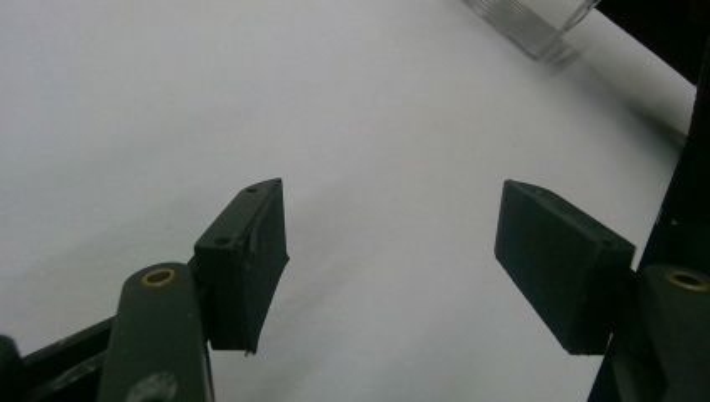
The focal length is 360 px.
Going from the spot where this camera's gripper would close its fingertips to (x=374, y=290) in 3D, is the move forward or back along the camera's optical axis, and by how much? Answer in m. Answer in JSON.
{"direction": "forward", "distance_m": 0.060}

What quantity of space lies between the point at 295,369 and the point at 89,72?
171mm

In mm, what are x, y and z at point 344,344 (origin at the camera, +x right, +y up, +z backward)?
(-5, -61, -154)

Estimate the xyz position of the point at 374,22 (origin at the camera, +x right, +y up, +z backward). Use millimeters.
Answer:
(15, 140, -284)

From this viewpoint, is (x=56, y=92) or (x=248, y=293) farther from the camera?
(x=56, y=92)

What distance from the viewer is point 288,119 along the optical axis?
20.5cm

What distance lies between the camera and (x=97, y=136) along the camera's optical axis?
0.162m

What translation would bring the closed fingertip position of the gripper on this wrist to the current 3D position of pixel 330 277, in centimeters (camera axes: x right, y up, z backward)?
(-2.1, -3.3, -5.6)

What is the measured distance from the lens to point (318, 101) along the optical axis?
221 mm

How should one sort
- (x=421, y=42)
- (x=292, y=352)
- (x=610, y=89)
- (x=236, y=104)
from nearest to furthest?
1. (x=292, y=352)
2. (x=236, y=104)
3. (x=421, y=42)
4. (x=610, y=89)

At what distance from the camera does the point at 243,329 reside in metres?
0.075

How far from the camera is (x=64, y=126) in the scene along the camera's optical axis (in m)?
0.159

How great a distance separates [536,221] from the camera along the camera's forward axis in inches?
3.55

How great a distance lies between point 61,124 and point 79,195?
0.124ft

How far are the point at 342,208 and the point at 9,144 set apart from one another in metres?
0.143

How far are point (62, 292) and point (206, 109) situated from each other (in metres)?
0.105

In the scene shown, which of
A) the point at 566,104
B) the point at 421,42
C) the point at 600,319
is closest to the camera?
the point at 600,319

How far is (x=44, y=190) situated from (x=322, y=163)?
0.120m

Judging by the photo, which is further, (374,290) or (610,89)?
(610,89)

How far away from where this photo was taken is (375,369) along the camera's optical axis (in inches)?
6.05

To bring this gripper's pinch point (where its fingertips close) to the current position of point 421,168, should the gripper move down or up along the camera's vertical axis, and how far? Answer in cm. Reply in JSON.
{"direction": "up", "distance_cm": 2.2}

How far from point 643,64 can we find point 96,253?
566 mm

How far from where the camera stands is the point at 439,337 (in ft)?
0.560

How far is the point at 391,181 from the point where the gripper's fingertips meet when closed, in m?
0.098

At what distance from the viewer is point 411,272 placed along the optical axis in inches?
7.21

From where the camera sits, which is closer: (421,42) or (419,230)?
(419,230)

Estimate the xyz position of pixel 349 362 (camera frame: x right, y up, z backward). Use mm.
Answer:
(-3, -67, -151)
